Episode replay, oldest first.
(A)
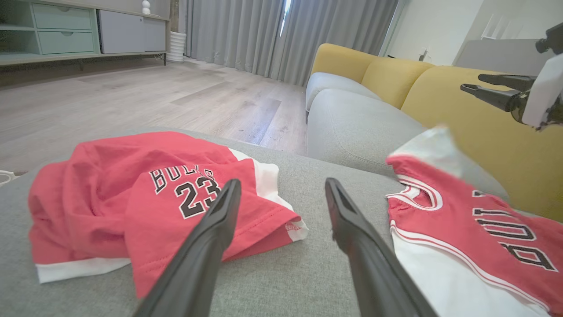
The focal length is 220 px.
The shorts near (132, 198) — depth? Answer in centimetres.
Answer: 15.9 centimeters
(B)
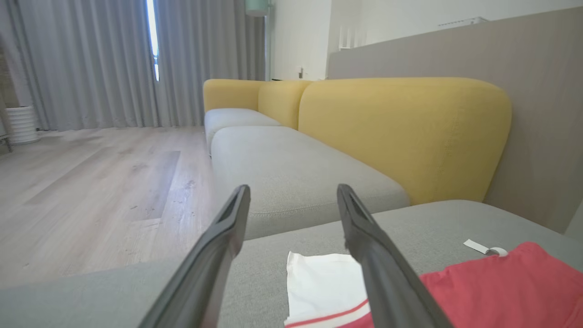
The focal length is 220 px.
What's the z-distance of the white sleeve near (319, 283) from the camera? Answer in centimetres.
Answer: 27.8 centimeters
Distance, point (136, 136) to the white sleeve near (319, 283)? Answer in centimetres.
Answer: 290.6 centimeters
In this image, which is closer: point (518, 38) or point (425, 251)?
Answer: Point (425, 251)
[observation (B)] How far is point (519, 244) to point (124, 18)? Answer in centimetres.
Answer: 385.3 centimeters
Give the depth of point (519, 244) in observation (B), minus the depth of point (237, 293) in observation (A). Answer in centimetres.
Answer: 22.3 centimeters
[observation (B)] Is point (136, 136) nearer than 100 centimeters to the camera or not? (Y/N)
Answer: N
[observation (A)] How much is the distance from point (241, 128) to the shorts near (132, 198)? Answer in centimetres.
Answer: 127.9 centimeters
